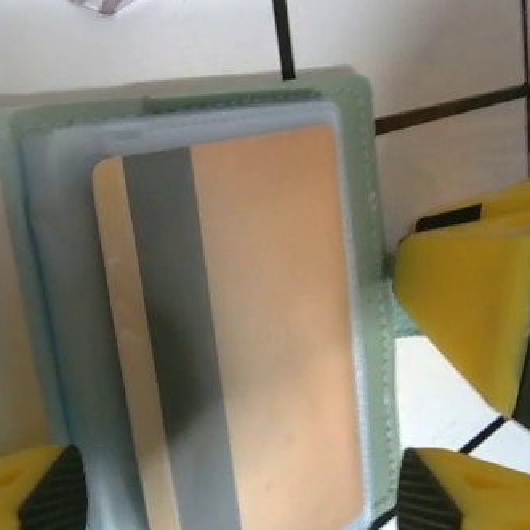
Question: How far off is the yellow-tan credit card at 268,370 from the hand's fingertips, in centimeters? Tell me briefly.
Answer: Straight-line range from the fingertips to the yellow-tan credit card at 268,370: 2.7 centimetres.

